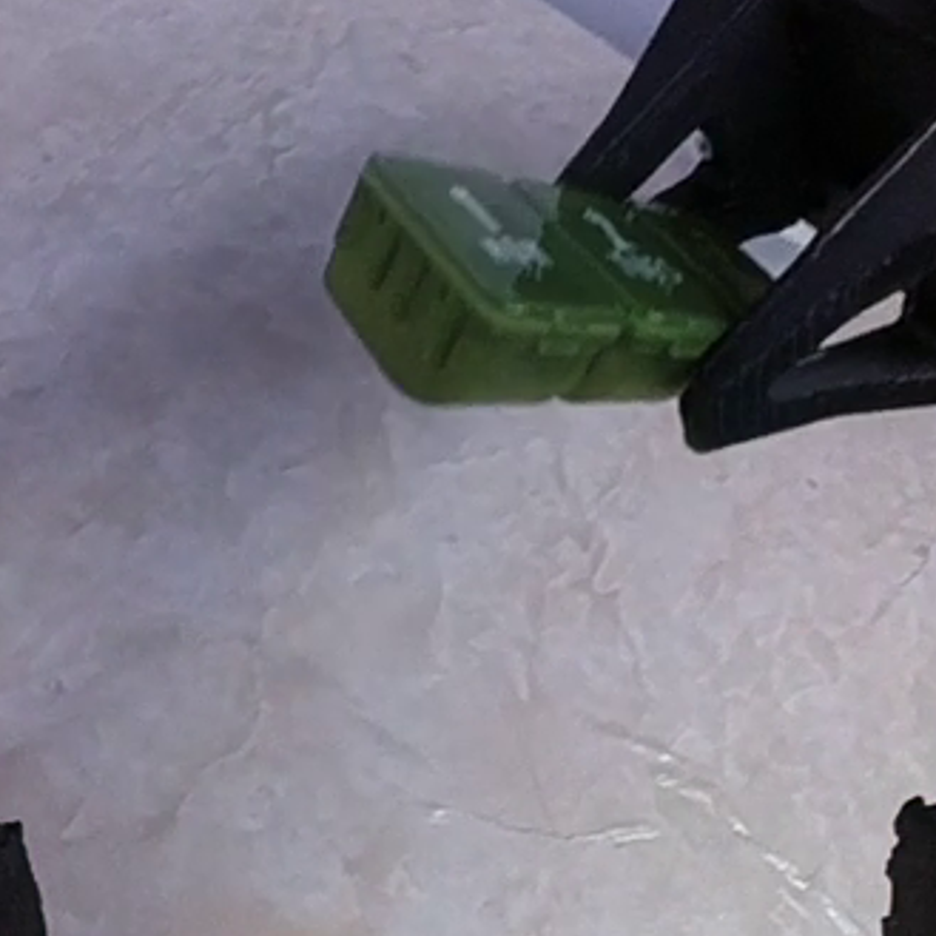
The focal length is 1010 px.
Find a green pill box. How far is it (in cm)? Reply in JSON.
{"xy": [490, 291], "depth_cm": 13.0}
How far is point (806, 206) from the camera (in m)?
0.22
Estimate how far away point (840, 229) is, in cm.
14.9
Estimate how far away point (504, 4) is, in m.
0.65
